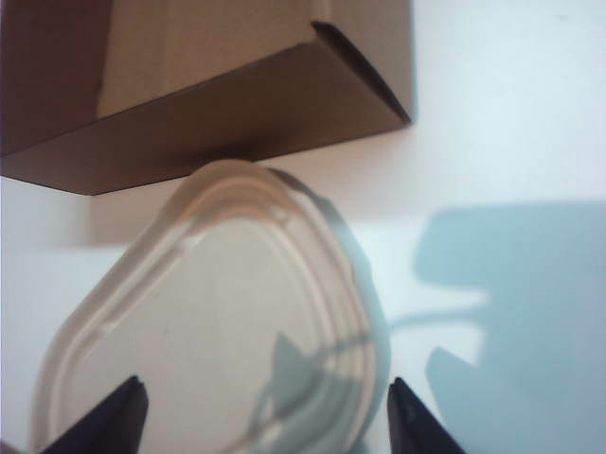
<question>Tell me how much farther the gripper must advance to line up with the lid.</question>
<answer>7.1 cm.</answer>
<question>Sideways adjustment for the lid?</question>
<answer>2.6 cm to the left.</answer>
